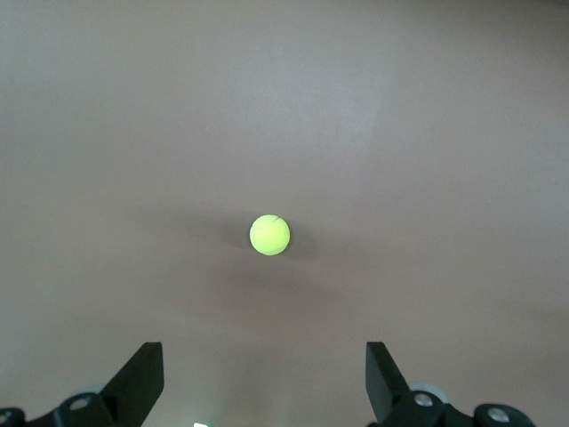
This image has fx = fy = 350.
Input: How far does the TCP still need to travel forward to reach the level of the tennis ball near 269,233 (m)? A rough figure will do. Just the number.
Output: 0.38
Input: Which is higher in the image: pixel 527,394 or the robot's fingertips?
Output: the robot's fingertips
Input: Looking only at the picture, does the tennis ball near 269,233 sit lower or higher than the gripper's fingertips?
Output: higher
